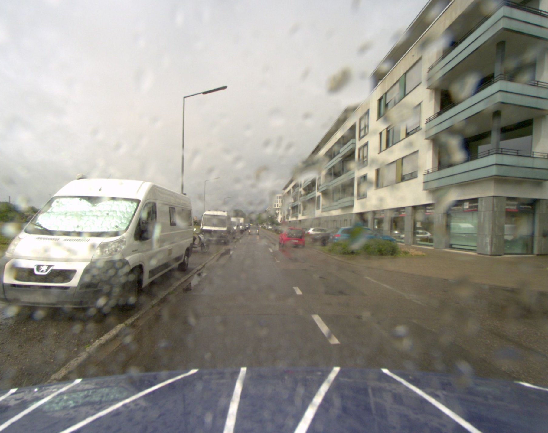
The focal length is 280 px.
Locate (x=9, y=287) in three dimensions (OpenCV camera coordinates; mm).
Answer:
(-3900, 1038, 3596)

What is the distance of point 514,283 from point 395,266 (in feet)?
12.4

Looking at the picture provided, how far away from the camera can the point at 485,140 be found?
20832 millimetres

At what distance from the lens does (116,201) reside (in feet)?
16.3

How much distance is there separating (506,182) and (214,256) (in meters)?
15.4

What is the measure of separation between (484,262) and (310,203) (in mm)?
54735

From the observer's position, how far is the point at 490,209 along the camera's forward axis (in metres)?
15.7

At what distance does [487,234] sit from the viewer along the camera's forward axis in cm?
1571

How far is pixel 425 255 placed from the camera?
15.7m

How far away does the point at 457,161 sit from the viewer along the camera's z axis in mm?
21522

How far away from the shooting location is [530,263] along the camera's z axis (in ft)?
46.0

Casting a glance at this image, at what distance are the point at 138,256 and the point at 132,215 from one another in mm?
760

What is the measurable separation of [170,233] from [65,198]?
2354mm

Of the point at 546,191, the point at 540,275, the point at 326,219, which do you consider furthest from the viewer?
the point at 326,219

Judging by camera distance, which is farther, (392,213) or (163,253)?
(392,213)

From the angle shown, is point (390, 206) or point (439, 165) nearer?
point (439, 165)

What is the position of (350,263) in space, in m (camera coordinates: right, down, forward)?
(3.50, 2.21, 13.28)

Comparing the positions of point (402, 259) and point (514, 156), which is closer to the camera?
point (402, 259)

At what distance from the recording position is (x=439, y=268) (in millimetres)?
11905

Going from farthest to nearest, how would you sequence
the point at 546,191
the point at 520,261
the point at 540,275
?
the point at 546,191 > the point at 520,261 > the point at 540,275

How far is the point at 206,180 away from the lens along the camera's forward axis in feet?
140

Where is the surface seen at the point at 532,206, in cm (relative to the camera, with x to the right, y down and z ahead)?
(1405, -45, 1694)

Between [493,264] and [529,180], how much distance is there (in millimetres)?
5674
